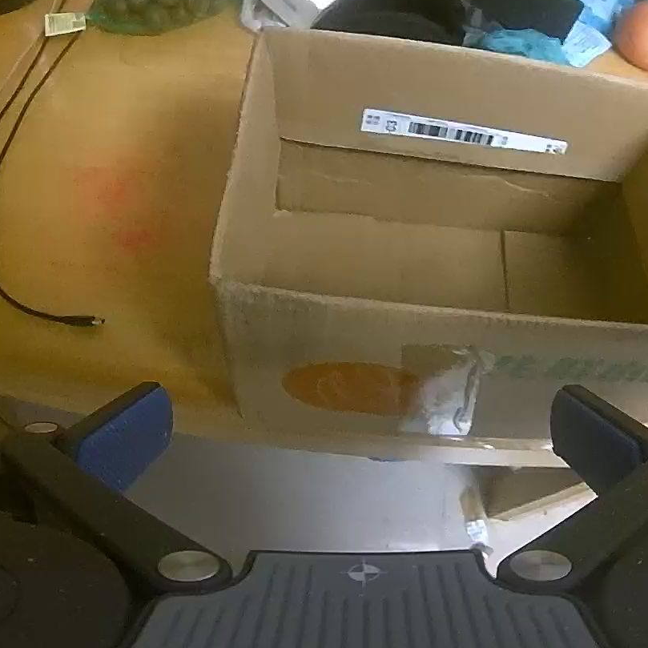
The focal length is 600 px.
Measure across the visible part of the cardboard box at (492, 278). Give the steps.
True span ~ 20.6 cm
Edges: (487, 436), (501, 56)
Span in the image = sqrt((501 - 487)**2 + (436 - 56)**2) = 380 px
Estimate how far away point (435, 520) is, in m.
0.981
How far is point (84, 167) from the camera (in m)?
0.423
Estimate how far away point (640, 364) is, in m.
0.239
